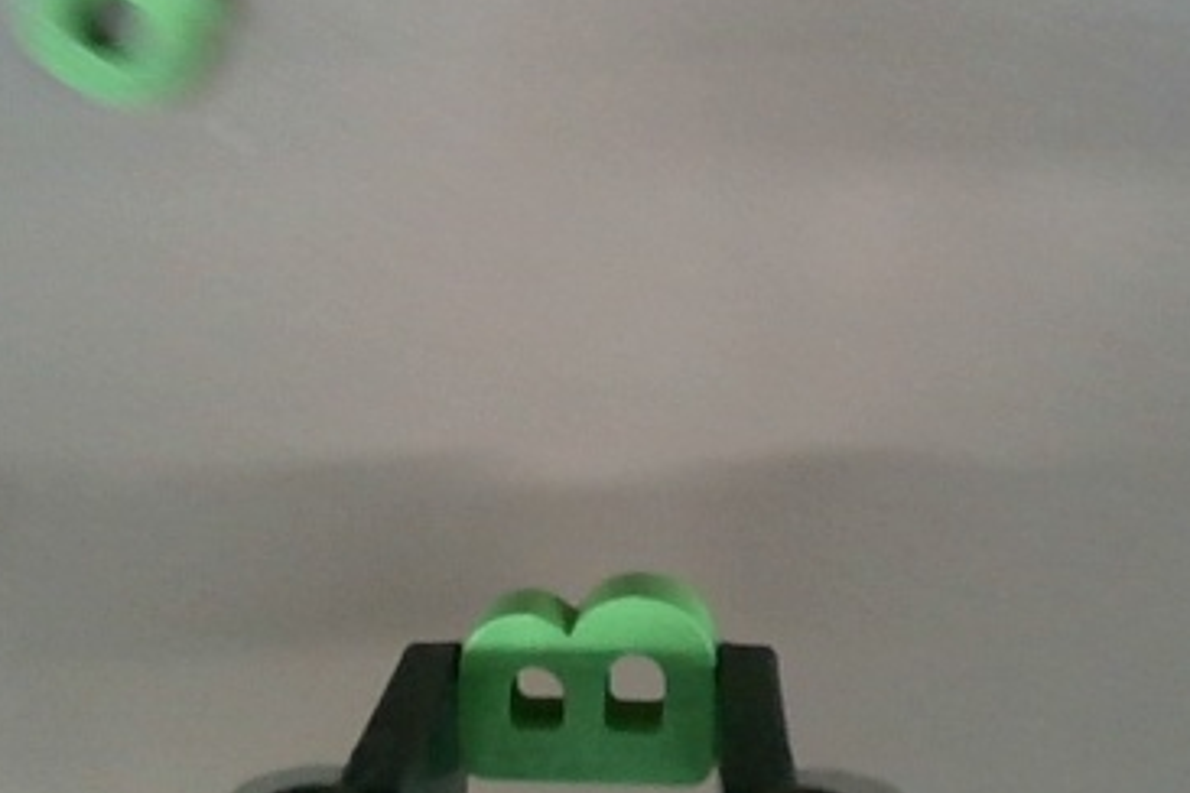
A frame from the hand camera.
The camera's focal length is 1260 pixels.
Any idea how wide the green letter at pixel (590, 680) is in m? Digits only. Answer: 0.031
